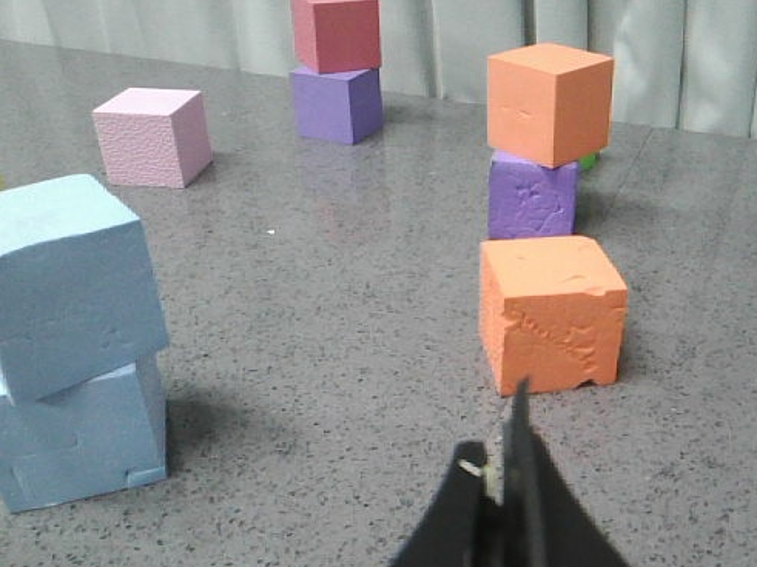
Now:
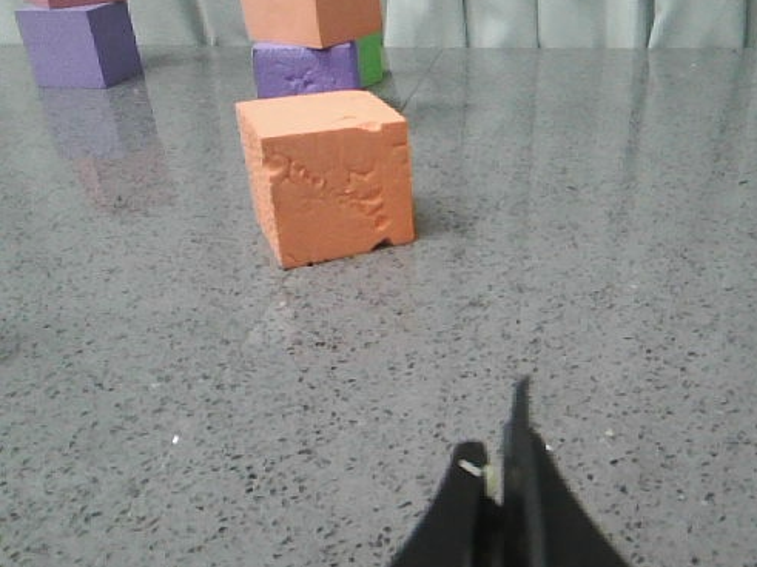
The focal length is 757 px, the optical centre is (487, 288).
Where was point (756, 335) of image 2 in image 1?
out of view
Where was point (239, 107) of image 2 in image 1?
[485, 246]
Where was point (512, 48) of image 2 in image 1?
[722, 135]
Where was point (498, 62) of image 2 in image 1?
[707, 153]
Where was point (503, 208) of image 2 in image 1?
[699, 356]
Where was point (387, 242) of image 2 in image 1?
[591, 382]
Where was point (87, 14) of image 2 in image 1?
[348, 82]
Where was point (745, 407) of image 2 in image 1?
out of view
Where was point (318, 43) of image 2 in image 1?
[549, 163]
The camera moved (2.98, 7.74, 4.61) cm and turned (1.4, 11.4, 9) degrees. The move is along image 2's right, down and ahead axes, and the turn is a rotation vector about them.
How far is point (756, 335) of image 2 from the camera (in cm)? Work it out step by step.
Match in image 1: out of view, so can't triangulate
Depth ≈ 28.2 cm
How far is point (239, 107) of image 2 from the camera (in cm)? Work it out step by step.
Match in image 1: (485, 246)
Lens distortion: small
Corrected for the turn = (485, 246) rotated by (-1.4, -11.4, -9) degrees = (328, 277)
Parallax in y = 277 − 107 = 170 px
Pixels from centre = 277 − 288 = -11 px
Depth = (focal length × move down − pixels from centre × move ahead) ÷ parallax = (757 × 7.74 − (-11) × 4.61) ÷ 170 = (5859.18 − (-50.71)) ÷ 170 = 5909.89 ÷ 170 = 34.8 cm
